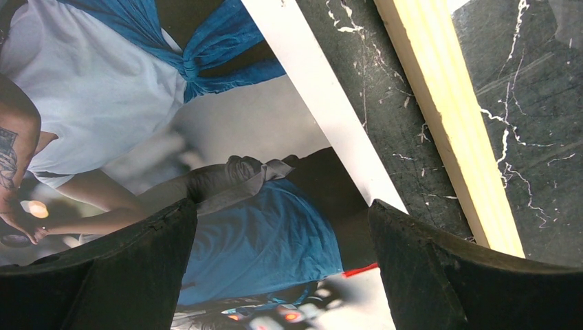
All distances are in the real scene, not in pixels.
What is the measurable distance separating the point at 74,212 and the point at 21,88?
0.06m

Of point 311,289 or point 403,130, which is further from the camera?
point 311,289

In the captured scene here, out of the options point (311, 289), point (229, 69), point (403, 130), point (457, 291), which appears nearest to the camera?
point (457, 291)

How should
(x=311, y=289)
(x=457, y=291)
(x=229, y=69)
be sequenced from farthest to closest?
(x=311, y=289) > (x=229, y=69) > (x=457, y=291)

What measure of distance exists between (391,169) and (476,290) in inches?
3.50

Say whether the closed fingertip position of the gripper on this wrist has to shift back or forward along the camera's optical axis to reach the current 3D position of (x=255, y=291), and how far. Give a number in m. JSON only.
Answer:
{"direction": "forward", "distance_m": 0.038}

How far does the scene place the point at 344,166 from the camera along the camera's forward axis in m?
0.14

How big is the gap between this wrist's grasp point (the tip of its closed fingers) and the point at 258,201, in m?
0.01

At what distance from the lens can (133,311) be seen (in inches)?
3.45

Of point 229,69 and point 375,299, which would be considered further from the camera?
point 375,299

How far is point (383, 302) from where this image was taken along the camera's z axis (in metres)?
0.20

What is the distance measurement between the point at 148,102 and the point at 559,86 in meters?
0.18

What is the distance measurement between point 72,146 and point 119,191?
28mm

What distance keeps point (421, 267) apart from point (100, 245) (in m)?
0.10

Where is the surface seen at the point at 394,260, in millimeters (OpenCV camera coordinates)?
(42, 36, 114)

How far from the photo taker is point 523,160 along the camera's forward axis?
152mm

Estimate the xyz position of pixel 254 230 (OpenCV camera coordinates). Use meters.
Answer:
(-0.017, 0.034, 0.162)

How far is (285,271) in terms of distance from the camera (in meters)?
0.18

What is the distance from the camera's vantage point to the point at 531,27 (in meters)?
0.12

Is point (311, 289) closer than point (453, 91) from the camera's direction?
No

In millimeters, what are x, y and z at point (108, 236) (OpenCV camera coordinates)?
(-57, 22, 94)

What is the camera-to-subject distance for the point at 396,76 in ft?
0.41

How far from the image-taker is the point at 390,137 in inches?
5.51

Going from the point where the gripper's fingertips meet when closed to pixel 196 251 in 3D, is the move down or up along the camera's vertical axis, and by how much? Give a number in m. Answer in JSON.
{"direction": "down", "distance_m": 0.030}

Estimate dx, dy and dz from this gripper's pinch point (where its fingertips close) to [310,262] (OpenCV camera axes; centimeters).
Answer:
(1.7, 3.8, 2.7)

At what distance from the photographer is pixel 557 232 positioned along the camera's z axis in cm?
18.2
